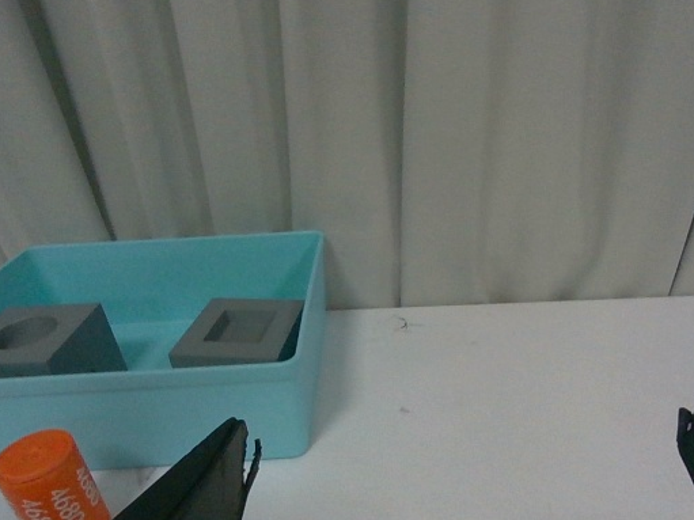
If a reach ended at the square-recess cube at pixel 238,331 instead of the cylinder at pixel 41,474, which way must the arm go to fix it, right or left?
Left
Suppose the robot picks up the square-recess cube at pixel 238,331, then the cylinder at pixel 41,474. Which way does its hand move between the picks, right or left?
Left
